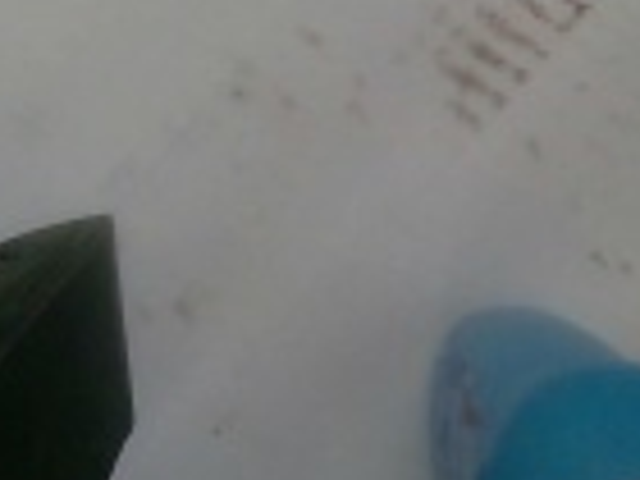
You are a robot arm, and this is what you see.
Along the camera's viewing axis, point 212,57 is 14 inches out.
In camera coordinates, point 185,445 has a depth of 14 inches.
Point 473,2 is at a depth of 13 inches.
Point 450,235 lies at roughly 13 inches from the camera.
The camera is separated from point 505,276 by 13 inches.
